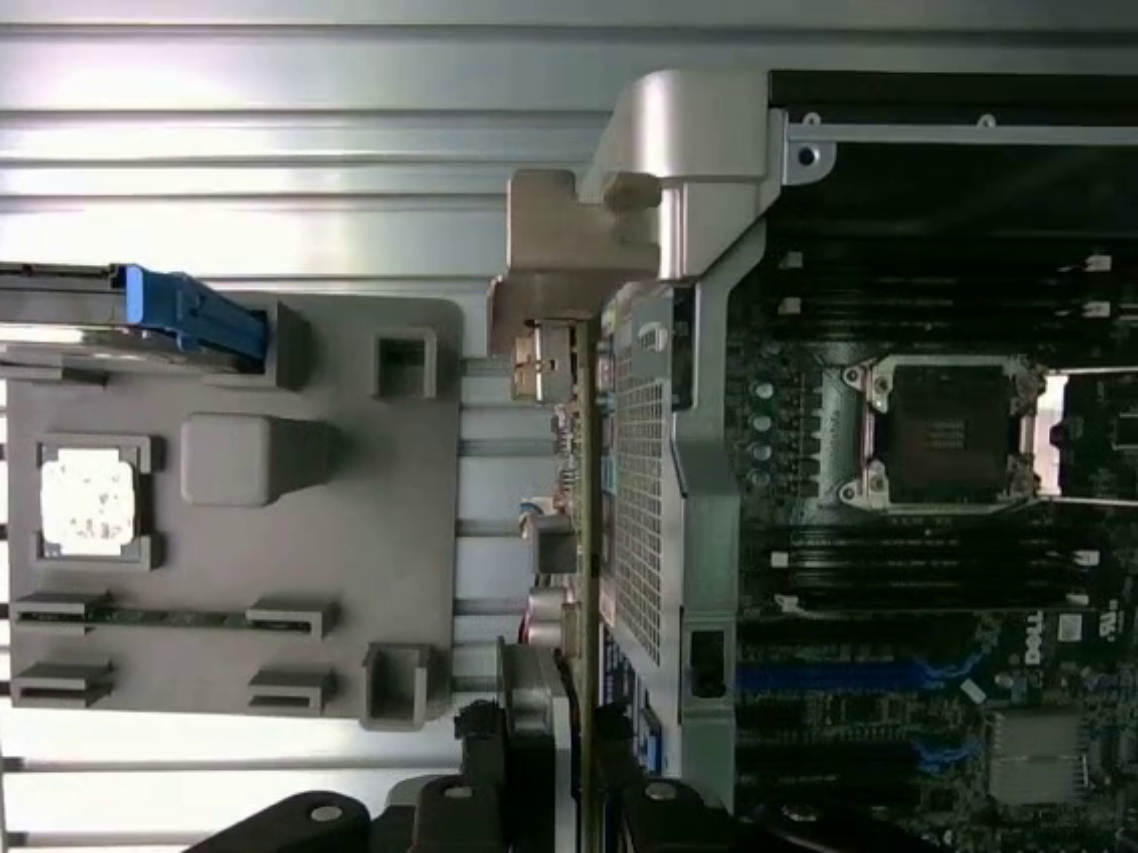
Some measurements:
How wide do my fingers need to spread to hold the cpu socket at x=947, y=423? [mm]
The true width of the cpu socket at x=947, y=423 is 84 millimeters.
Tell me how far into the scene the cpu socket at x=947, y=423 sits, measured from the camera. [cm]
In this image, the depth of the cpu socket at x=947, y=423 is roughly 37.5 centimeters.
